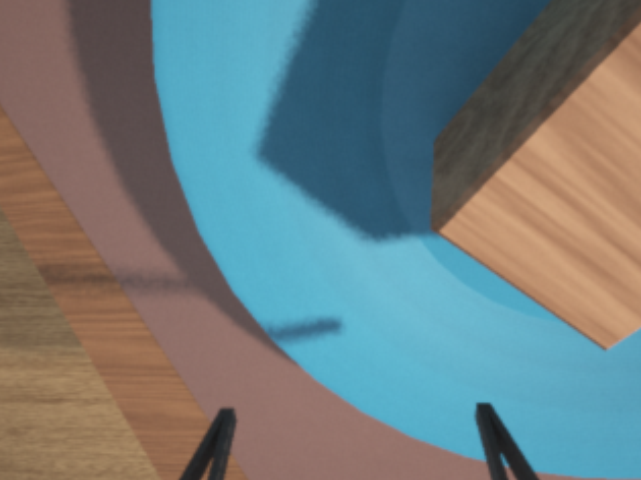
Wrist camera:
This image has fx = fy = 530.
Give me the depth of the block at pixel [615, 165]. Give it in cm.
About 8.4 centimetres.
Say the depth of the spot at pixel [222, 336]. Give it in cm.
About 19.2 centimetres.
Pick the nearer of the spot at pixel [149, 263] and the plate at pixel [389, 49].
The plate at pixel [389, 49].
Which is nearer to the camera, would you say: the spot at pixel [131, 245] or the spot at pixel [147, 352]?
The spot at pixel [131, 245].
